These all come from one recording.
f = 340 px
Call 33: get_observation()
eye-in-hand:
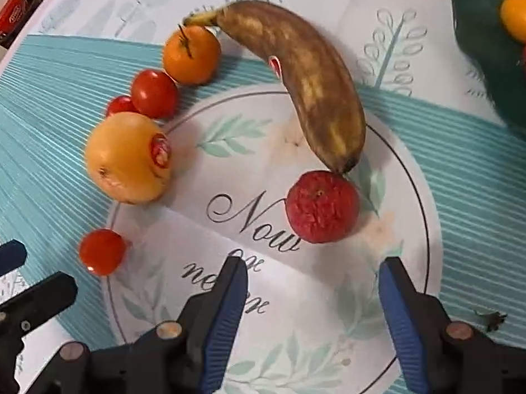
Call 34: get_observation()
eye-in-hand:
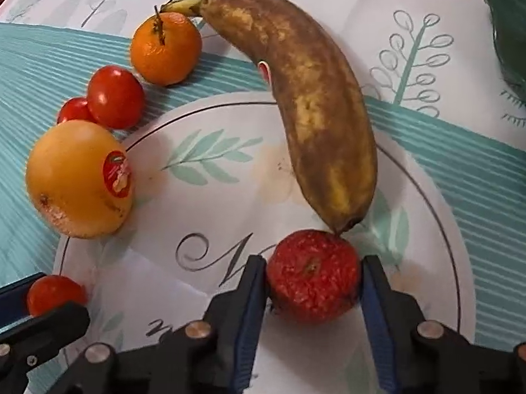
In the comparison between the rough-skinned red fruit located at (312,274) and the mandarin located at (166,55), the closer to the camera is the rough-skinned red fruit.
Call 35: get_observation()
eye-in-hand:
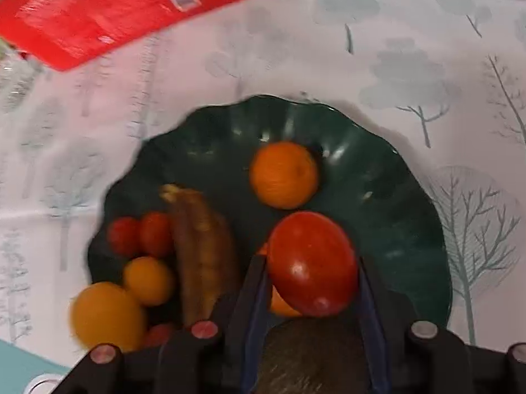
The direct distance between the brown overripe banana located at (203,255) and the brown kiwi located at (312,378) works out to 87 mm.
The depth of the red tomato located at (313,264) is 103 mm.
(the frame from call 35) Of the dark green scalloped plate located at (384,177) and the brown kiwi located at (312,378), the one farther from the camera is the dark green scalloped plate.
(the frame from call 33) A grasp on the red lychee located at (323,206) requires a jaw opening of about 34 mm.
